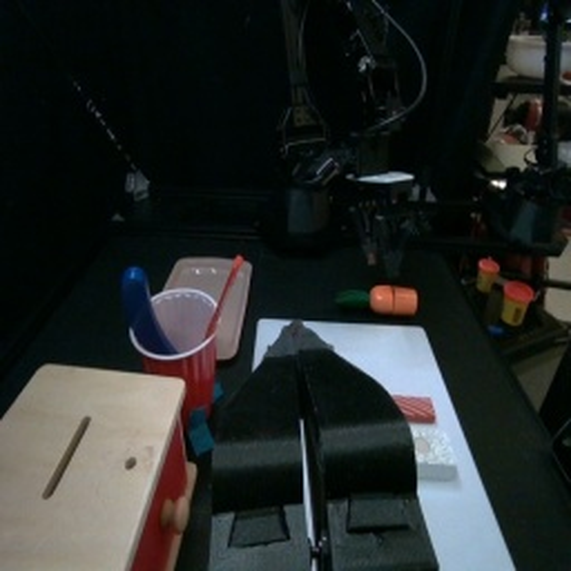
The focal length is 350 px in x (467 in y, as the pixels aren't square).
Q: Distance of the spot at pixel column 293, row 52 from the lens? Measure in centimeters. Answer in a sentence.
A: Measured from the camera, the spot at pixel column 293, row 52 is 62.3 cm away.
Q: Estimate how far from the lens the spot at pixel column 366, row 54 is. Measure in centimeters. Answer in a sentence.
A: The spot at pixel column 366, row 54 appears at a camera distance of 53.2 cm.
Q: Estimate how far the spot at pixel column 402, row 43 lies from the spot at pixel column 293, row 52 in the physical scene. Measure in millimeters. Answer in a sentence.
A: Between the spot at pixel column 293, row 52 and the spot at pixel column 402, row 43, the distance is 337 mm.
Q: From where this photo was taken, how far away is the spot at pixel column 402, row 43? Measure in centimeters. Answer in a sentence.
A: The range from the camera to the spot at pixel column 402, row 43 is 80.8 cm.
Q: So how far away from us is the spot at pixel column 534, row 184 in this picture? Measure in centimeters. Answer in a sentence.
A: From the lens, the spot at pixel column 534, row 184 is about 62.1 cm away.
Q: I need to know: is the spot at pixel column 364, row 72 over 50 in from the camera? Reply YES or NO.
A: NO.
